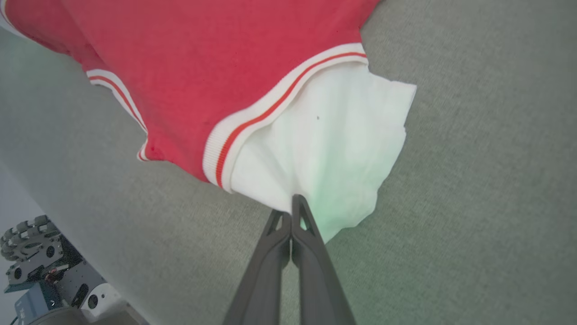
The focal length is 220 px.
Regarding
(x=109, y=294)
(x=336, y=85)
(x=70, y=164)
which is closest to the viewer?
(x=336, y=85)

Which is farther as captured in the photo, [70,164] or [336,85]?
[70,164]

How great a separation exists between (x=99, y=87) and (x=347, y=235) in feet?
0.951

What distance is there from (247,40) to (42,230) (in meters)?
0.499

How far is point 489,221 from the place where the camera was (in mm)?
153

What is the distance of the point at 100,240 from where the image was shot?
0.206 m

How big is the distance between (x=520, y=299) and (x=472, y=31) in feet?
0.704

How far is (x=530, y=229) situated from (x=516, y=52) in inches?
5.82

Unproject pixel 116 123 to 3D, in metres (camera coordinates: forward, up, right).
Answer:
(0.221, 0.039, -0.173)

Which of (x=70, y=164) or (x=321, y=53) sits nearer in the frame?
(x=321, y=53)

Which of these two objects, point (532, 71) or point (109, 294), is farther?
point (109, 294)

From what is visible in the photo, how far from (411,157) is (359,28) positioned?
0.385 feet

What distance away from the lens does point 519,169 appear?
158 mm

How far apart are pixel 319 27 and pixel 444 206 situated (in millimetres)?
167

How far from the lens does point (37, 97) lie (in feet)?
0.823

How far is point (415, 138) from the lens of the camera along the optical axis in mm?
172

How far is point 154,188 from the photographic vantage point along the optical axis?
202 mm

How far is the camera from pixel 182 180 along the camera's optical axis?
19.7 centimetres

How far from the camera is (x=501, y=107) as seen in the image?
0.170 metres

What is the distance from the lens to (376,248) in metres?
0.164

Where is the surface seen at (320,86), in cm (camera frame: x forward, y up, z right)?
(15.1, 5.1, 2.3)

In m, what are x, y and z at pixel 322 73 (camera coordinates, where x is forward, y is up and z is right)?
(0.155, 0.062, 0.025)

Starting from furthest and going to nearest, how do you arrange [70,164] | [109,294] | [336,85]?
[109,294]
[70,164]
[336,85]
